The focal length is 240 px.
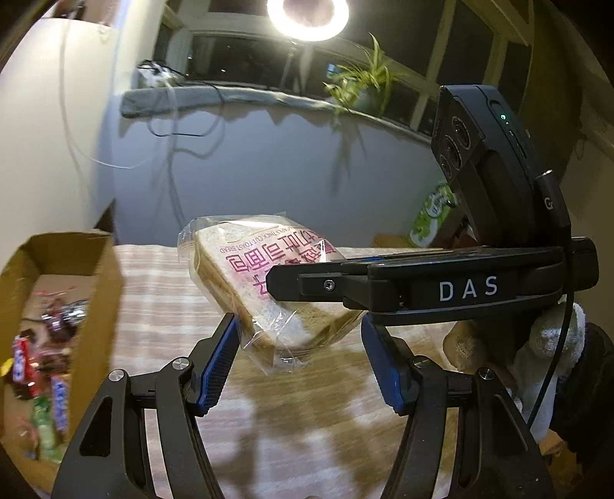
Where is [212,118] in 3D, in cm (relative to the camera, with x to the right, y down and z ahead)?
(-23.6, -35.8, 50.8)

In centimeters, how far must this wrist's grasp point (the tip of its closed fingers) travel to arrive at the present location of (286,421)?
11.1

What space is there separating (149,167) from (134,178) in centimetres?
6.3

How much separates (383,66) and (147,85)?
0.737 m

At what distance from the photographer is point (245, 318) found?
4.68 inches

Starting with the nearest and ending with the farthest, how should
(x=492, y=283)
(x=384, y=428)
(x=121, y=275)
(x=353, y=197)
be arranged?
(x=492, y=283), (x=384, y=428), (x=121, y=275), (x=353, y=197)

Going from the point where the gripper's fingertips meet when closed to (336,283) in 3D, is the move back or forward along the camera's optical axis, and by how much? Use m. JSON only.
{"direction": "back", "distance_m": 0.032}

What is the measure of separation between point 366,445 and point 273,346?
148 mm

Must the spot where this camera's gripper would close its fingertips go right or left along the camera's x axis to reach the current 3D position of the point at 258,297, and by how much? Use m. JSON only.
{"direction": "left", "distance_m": 0.023}

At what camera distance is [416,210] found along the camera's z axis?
0.898m

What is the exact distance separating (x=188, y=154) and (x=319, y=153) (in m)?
0.376

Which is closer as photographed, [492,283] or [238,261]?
[492,283]

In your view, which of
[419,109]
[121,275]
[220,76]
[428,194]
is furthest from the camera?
[419,109]

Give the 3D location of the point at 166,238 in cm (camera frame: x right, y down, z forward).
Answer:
(-45.5, -5.9, 69.6)

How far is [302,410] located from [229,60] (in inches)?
57.27

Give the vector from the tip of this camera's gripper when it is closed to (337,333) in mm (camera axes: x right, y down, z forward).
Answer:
(21, 11, 4)

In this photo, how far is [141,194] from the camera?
1.886ft

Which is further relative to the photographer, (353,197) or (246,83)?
(246,83)

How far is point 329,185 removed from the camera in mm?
737

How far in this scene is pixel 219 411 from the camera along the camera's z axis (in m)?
0.157

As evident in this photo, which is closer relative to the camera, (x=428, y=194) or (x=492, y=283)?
(x=492, y=283)

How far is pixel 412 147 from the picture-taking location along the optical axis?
2.327 feet

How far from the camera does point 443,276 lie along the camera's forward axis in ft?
0.207

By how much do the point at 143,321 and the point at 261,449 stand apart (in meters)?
0.166

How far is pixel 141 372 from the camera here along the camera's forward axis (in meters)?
0.158

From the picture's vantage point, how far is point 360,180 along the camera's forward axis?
2.460 ft

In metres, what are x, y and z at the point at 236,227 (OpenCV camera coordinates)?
(-0.045, -0.019, 0.155)
